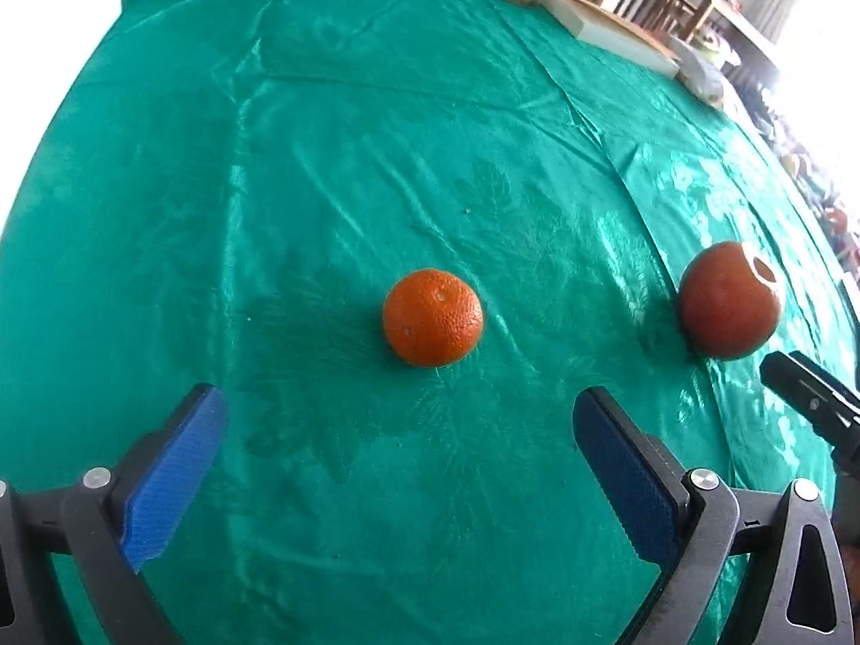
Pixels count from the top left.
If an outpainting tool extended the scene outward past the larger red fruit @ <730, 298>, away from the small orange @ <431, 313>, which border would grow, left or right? right
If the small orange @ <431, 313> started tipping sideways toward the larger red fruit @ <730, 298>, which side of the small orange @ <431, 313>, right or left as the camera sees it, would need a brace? right
